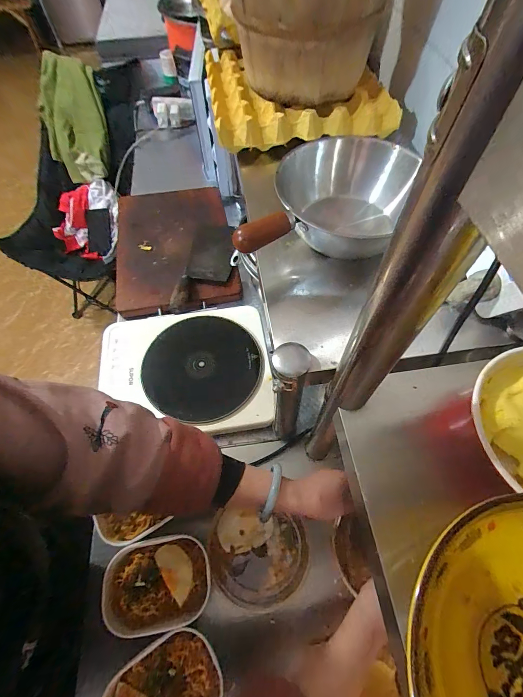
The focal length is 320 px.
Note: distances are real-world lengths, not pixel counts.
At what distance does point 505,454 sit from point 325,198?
14.33 inches

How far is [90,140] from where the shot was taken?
1329 millimetres

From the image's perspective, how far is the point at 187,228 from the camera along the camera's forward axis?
31.42 inches

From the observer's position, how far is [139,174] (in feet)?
3.745

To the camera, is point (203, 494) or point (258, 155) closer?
point (203, 494)

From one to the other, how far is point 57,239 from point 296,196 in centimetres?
133.9

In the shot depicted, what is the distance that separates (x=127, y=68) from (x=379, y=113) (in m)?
1.184

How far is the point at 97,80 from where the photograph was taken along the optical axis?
46.30 inches

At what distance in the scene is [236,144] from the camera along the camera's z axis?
496 millimetres

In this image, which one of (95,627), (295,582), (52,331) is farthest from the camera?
(52,331)

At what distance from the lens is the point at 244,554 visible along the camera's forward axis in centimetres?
43.2

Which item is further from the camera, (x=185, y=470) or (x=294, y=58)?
(x=294, y=58)

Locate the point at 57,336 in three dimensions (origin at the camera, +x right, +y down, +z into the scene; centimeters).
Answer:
(-97.8, -6.0, 151.7)

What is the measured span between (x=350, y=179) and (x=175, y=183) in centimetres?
93.5

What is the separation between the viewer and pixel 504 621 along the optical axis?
8.50 inches

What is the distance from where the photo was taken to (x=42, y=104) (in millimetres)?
1182

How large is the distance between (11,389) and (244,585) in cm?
36.8

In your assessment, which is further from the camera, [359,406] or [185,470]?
[185,470]

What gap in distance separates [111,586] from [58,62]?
5.503ft

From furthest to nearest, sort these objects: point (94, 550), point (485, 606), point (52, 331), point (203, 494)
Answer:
point (52, 331)
point (94, 550)
point (203, 494)
point (485, 606)

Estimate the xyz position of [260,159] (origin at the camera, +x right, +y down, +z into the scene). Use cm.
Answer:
(-0.1, -30.6, 51.2)

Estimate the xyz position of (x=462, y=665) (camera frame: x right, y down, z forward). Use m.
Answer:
(0.125, 0.198, 0.197)

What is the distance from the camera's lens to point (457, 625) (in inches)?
8.14
